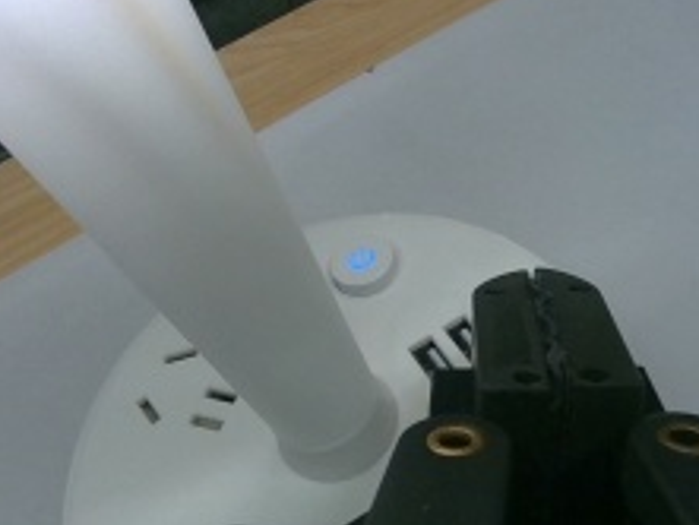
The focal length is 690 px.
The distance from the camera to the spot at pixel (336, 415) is 120 mm.
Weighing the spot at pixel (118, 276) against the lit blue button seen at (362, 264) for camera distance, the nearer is the lit blue button seen at (362, 264).
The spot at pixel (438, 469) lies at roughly 67 mm from the camera.
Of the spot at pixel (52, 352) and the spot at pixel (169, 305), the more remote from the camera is the spot at pixel (52, 352).
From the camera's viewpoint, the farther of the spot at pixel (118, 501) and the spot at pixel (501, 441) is the spot at pixel (118, 501).
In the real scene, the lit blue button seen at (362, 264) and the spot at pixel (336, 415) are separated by 49 mm, point to point.
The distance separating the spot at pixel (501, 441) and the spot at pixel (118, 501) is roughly 98 mm.
